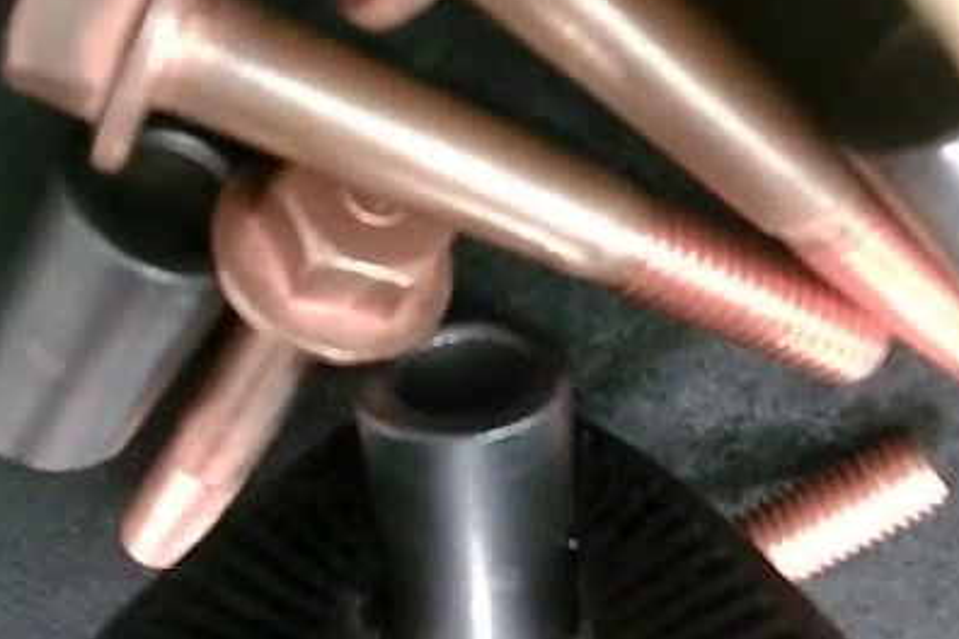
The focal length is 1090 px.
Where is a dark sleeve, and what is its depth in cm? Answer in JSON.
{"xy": [463, 538], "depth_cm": 9.9}
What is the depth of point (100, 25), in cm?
7.2
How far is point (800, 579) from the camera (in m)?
0.143
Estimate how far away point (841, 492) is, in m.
0.124
